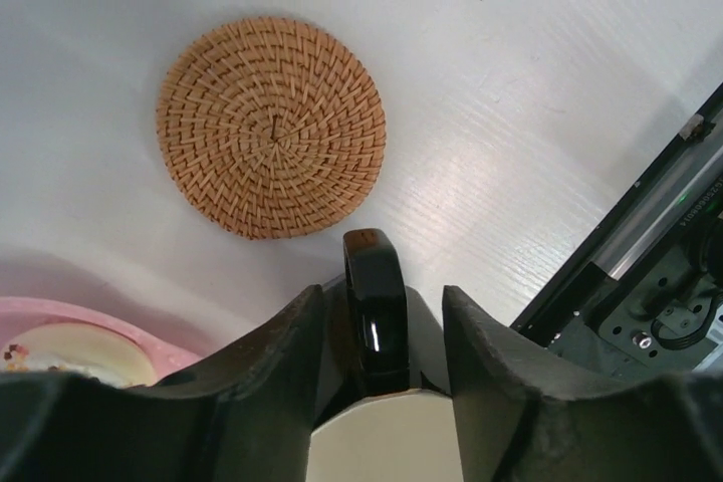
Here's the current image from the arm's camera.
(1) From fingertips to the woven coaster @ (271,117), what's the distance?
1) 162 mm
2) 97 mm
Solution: 2)
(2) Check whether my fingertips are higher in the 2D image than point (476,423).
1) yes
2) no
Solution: 1)
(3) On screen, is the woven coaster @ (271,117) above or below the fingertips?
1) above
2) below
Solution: 1)
